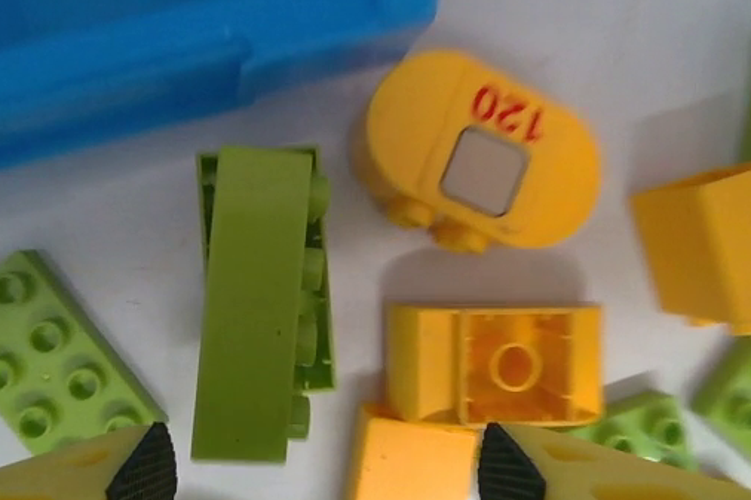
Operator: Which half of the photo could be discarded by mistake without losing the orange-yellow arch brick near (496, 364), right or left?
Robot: left
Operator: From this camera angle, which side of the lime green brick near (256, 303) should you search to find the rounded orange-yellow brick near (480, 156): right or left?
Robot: right
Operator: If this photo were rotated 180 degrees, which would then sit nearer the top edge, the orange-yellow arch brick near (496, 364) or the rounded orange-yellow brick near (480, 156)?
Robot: the orange-yellow arch brick
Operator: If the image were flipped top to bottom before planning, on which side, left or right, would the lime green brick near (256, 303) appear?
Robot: left
